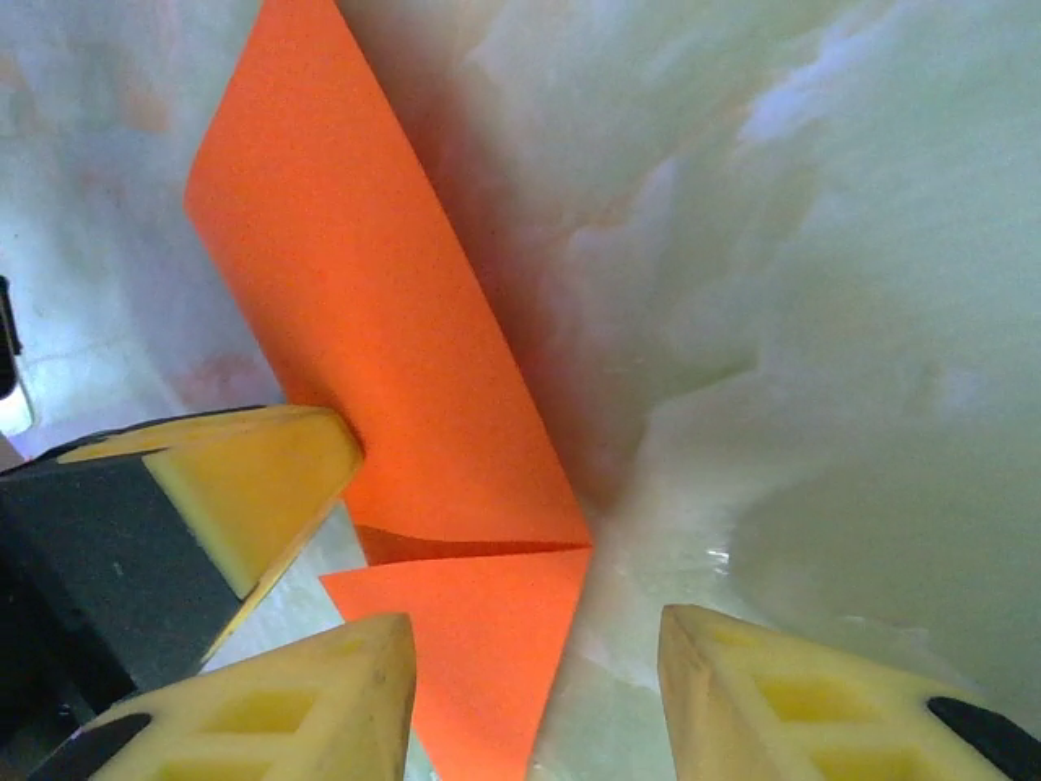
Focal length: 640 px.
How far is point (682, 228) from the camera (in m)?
0.083
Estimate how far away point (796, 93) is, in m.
0.069
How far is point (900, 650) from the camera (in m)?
0.082
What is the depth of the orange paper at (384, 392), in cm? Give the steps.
Physical span ≈ 15.5 cm
Opposite edges: (239, 63), (534, 732)
Span in the image = √((534 − 239)² + (732 − 63)²) = 731 px
Distance from the camera = focal length × physical span / span in the image = 640 × 15.5 / 731 = 13.6 cm
